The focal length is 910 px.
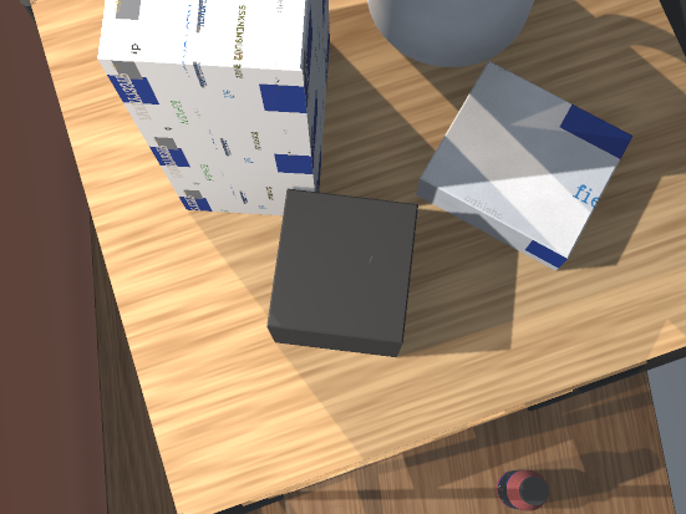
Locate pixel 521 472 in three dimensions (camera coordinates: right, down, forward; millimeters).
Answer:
(198, 240, 1008)

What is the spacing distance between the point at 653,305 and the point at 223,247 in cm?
21.8

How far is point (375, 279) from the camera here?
404 mm

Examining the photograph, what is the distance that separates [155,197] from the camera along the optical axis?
46.6 centimetres

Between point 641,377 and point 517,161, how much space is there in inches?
30.07

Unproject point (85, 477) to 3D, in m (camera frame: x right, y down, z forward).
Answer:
(-0.305, 0.261, 1.082)

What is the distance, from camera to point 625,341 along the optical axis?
0.45m

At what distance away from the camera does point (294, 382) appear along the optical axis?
1.456ft

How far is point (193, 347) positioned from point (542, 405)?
670mm

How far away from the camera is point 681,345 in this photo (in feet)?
1.47

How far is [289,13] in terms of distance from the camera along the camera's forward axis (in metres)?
0.30

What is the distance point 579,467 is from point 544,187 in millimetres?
743

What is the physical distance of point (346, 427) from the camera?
17.27 inches

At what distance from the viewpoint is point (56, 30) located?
488 mm

